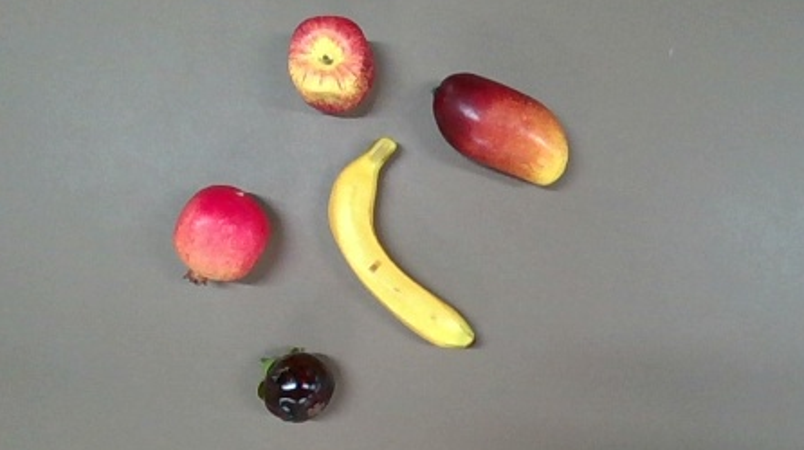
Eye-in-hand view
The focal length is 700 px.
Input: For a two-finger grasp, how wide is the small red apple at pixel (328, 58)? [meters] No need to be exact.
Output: Approx. 0.07 meters.
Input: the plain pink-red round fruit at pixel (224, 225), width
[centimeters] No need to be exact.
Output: Approx. 8 centimeters.
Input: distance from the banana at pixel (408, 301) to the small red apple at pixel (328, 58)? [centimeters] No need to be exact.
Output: Approx. 20 centimeters.
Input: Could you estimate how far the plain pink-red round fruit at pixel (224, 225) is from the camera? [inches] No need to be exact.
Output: Approx. 22 inches.
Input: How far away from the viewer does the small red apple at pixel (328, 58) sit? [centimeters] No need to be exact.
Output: Approx. 54 centimeters.
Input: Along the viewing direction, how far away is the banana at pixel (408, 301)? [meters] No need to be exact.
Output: Approx. 0.59 meters.
